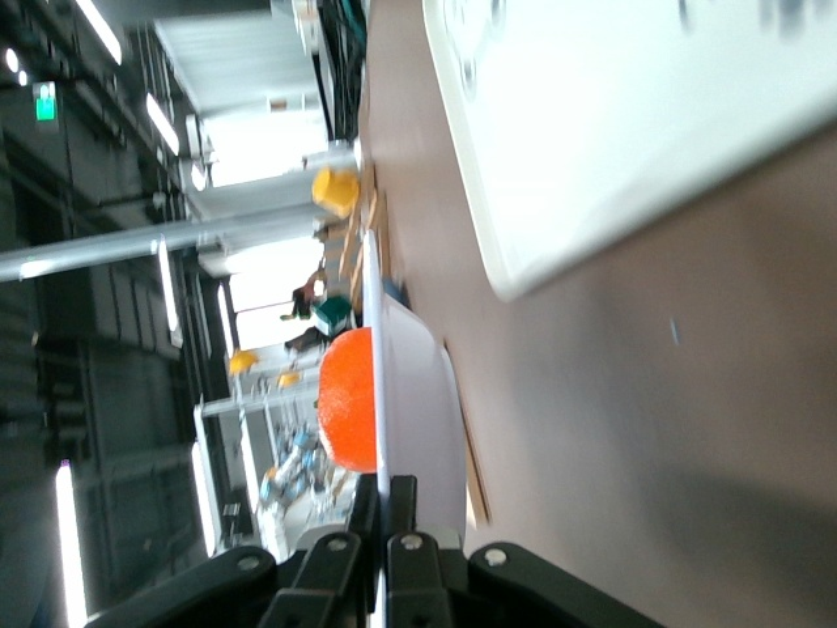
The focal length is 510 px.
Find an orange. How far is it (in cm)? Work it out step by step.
Location: (347, 385)
Opposite edges: (344, 333), (348, 468)
Span in the image = √((348 - 344)² + (468 - 333)²) = 135 px
True span ≈ 5.7 cm
Depth = focal length × true span / span in the image = 510 × 5.7 / 135 = 21.5 cm
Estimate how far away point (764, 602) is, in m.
0.189
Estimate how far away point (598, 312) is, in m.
0.270
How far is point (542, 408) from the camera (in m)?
0.376
